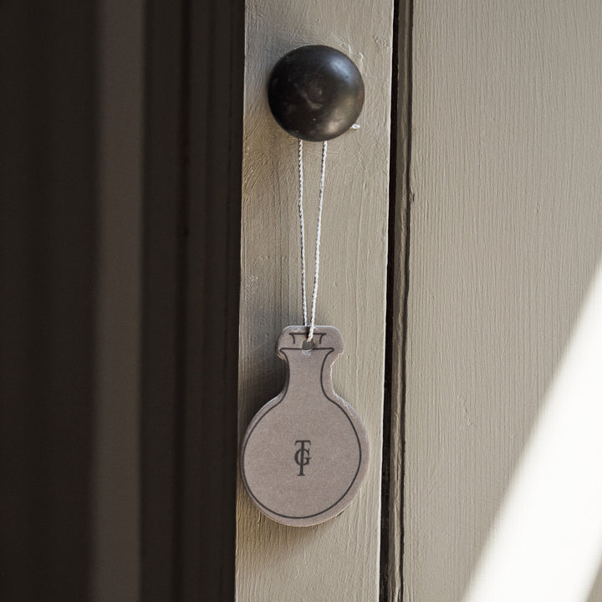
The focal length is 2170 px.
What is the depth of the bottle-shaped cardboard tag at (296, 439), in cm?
92.2
